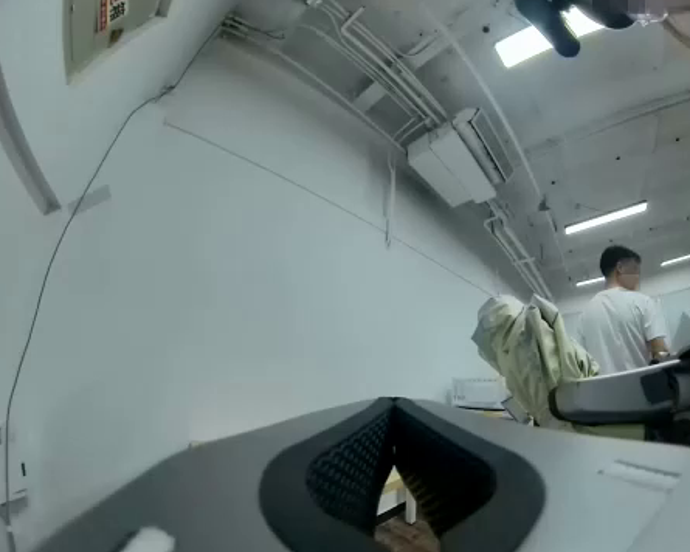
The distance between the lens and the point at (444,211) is 247.3 centimetres.
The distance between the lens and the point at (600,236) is 274.0 centimetres.
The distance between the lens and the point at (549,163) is 202.4 centimetres.
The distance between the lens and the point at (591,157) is 166.1 centimetres.
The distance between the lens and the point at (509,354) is 15.8 centimetres.
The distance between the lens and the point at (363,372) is 132.0 centimetres.
